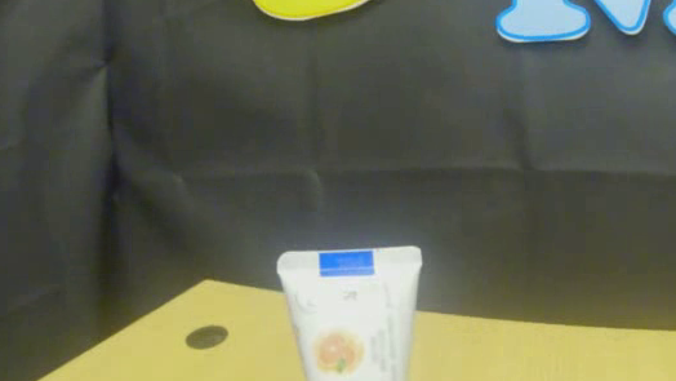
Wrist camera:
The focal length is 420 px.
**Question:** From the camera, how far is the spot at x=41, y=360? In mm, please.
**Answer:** About 625 millimetres

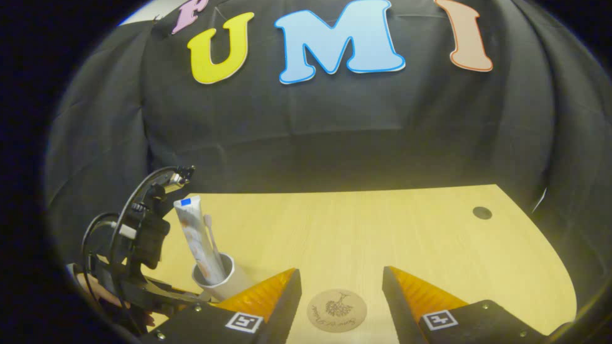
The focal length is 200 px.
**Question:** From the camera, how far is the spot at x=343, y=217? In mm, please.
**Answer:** About 470 millimetres

